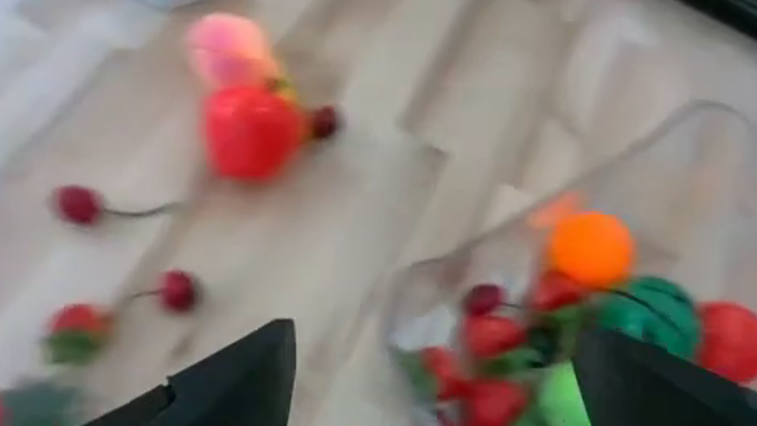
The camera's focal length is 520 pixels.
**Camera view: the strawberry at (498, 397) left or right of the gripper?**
right

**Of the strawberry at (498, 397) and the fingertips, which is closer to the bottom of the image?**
the strawberry at (498, 397)

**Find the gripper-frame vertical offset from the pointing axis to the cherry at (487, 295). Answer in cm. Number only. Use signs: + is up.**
-7.7

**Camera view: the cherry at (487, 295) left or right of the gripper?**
right

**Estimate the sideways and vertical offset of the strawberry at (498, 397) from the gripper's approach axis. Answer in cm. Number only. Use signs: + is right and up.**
[4.9, -11.6]

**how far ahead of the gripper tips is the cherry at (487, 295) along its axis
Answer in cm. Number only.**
19.2

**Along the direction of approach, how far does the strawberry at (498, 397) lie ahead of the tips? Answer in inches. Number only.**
5.6

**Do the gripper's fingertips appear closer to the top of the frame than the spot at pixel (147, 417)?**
yes

